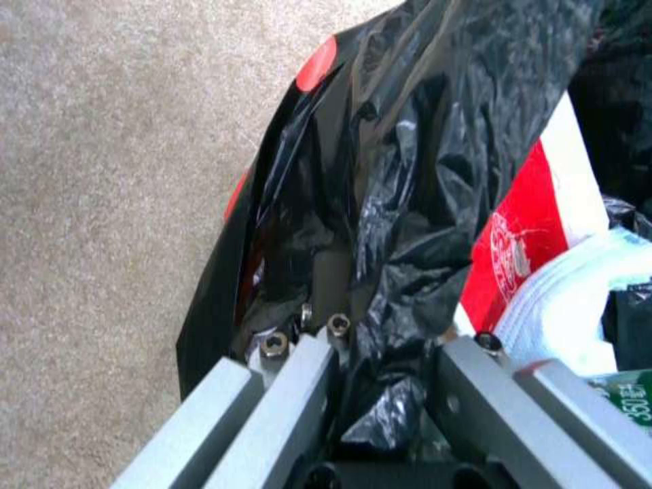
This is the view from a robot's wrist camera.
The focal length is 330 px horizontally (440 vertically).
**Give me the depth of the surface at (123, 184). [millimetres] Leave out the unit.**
304

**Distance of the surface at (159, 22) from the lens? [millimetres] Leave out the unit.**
344

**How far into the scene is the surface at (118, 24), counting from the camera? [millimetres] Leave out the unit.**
330

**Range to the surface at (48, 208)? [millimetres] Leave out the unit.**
281

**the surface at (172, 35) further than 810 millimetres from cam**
nope

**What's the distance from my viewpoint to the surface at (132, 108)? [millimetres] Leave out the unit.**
317

